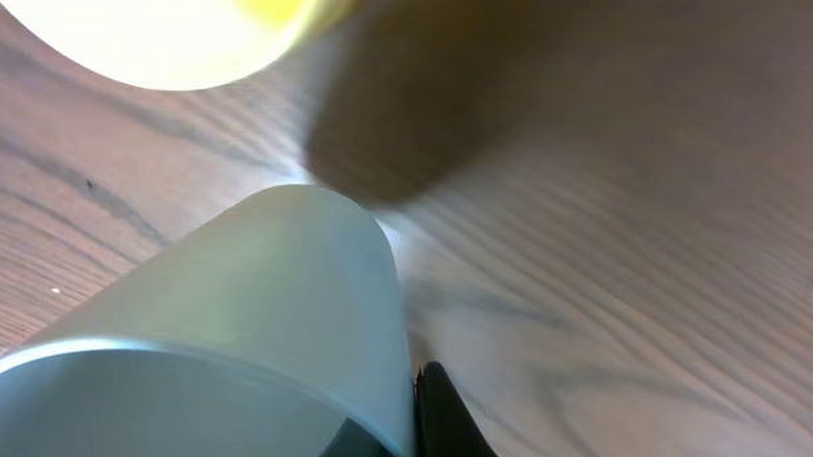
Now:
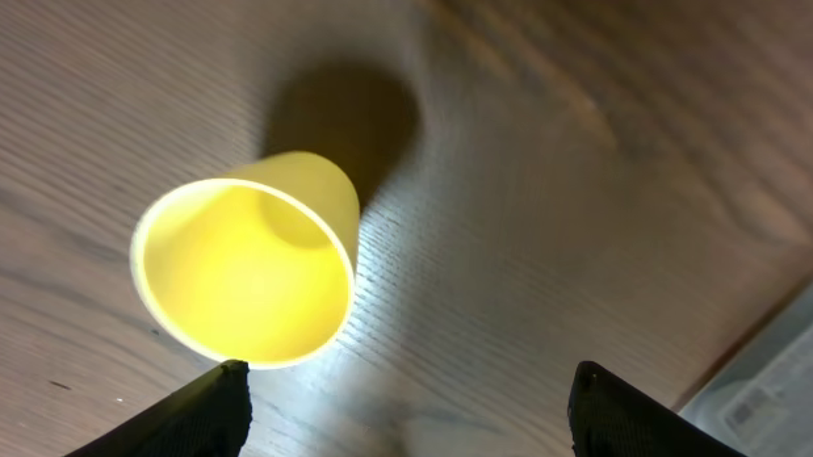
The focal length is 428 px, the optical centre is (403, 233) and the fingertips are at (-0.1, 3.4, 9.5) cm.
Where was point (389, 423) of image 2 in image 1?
[410, 314]
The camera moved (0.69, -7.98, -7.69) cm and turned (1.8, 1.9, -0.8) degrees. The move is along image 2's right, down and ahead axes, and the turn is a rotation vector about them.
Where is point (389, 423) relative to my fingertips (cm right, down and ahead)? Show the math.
In image 1: (410, 314)
Lens distortion: small
Without the rotation = (410, 314) rotated by (-1.8, -1.9, 0.8) degrees = (395, 328)
Shift in y = 328 − 423 = -95 px
Pixels from centre = 328 − 233 = 95 px
Depth = (focal length × move down − pixels from centre × move ahead) ÷ shift = (428 × (-7.98) − 95 × (-7.69)) ÷ (-95) = (-3415.44 − (-730.55)) ÷ (-95) = -2684.89 ÷ (-95) = 28.3 cm
Right of the camera ≈ -1.0 cm
Down from the camera ≈ 12.7 cm
From the fingertips = (right, down, depth) − fingertips = (-1.0, 12.7, 28.3) − (-0.1, 3.4, 9.5) = (-0.9, 9.3, 18.8) cm
Is that point where the fingertips would close? no
